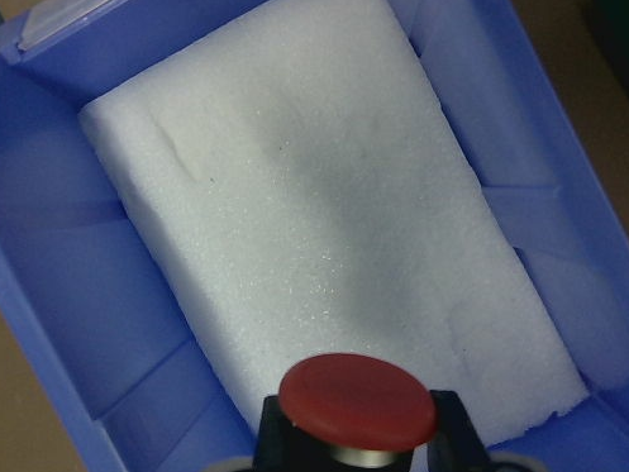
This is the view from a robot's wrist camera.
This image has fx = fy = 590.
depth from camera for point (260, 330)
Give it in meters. roughly 0.309 meters
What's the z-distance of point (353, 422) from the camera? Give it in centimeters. roughly 13.7 centimeters
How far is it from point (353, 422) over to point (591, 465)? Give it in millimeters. roughly 178 millimeters
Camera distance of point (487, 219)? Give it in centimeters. roughly 29.6 centimeters
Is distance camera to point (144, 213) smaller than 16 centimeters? no
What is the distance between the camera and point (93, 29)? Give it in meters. roughly 0.275 meters
